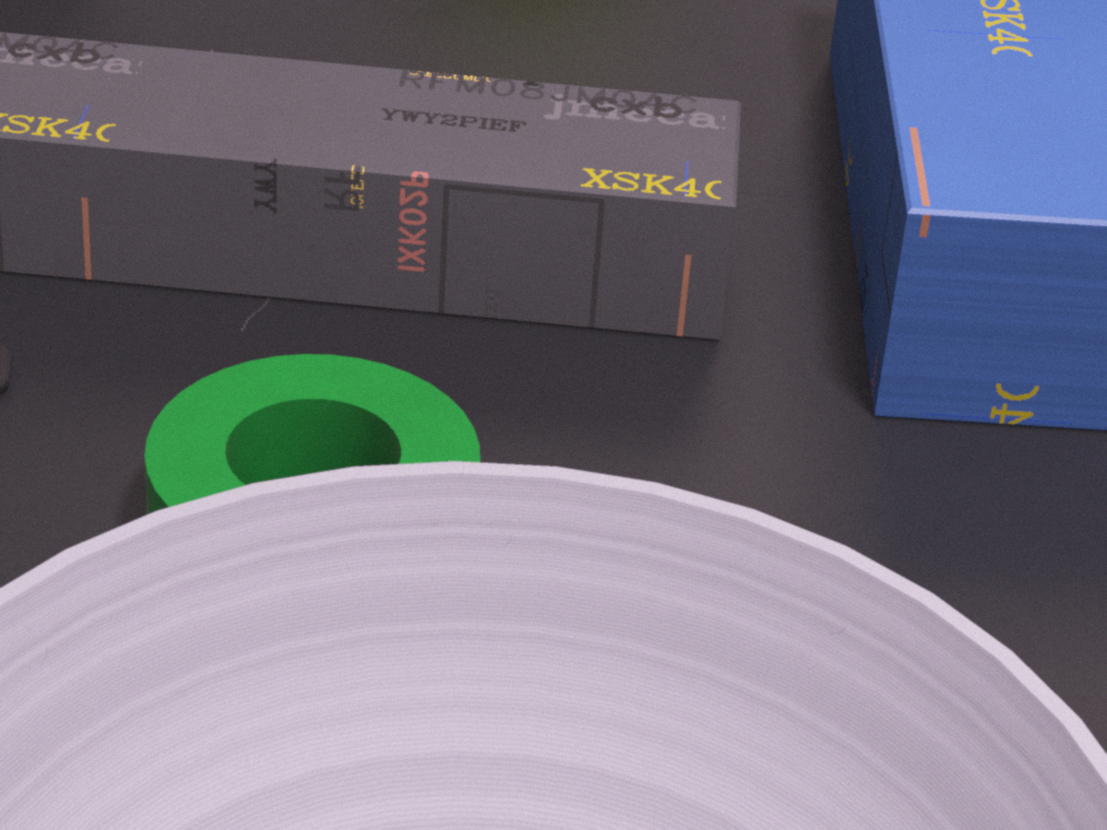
What's the range from the camera to the point at (1039, 308)?
Options: 52.7 cm | 110.9 cm
52.7 cm
Is the distance from the camera to the point at (17, 26) smaller than the distance from the camera to the point at (961, 760)?
Options: Yes | No
No
Quick one: the point at (47, 121) or the point at (755, 817), which is farther out from the camera?
Options: the point at (47, 121) | the point at (755, 817)
the point at (47, 121)
What distance is the point at (1084, 362) from the camera at?
Options: 53.4 cm | 15.3 cm | 28.5 cm
53.4 cm
Quick check: how far is the point at (755, 817) from the point at (961, 760)?
Options: 3.6 cm | 6.3 cm
3.6 cm
how far the point at (17, 26) from the point at (1039, 308)
Options: 26.7 cm | 14.2 cm | 7.6 cm
26.7 cm
In this picture, how far from the camera is the point at (824, 818)?
Options: 41.8 cm | 110.3 cm | 67.9 cm
41.8 cm
